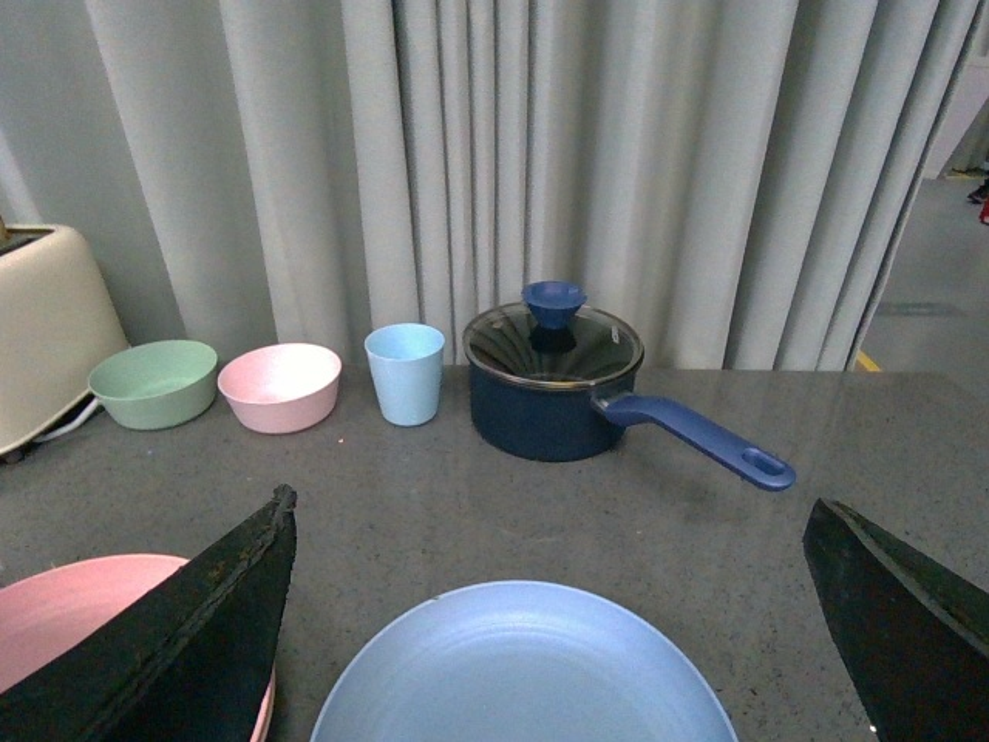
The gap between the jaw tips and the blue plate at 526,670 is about 12.3 inches.
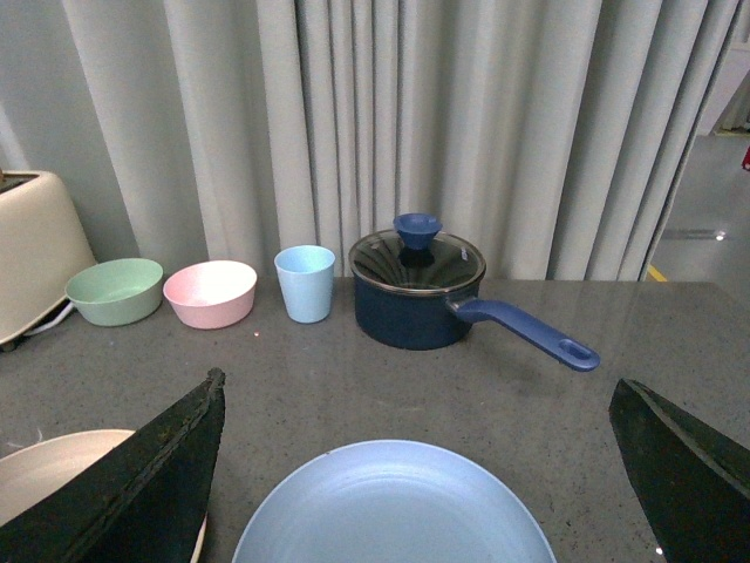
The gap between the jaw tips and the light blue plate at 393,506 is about 12.4 inches.
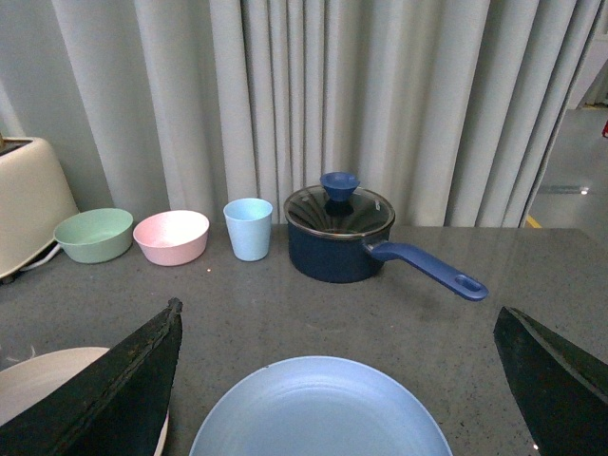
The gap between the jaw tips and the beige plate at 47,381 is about 16.4 inches.
